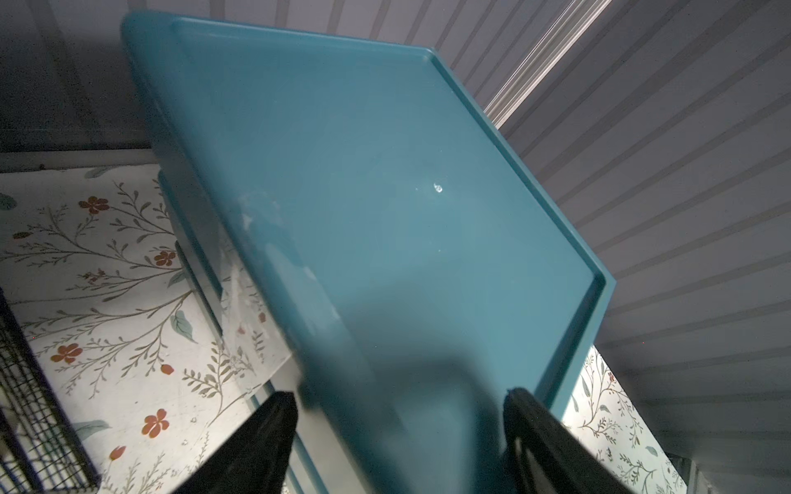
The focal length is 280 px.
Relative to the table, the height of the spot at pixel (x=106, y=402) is 0.0cm.
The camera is 30.1cm above the table.
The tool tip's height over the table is 20.4cm.
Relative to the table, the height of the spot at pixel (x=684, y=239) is 17.6cm.
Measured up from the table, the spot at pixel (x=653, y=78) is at 26.8cm.
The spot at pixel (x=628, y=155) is 18.7cm above the table.
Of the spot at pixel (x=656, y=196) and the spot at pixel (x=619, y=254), the spot at pixel (x=619, y=254) is lower.
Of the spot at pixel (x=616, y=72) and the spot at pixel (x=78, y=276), the spot at pixel (x=616, y=72) is higher.
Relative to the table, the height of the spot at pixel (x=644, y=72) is 26.5cm.
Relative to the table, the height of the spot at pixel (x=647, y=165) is 19.8cm.
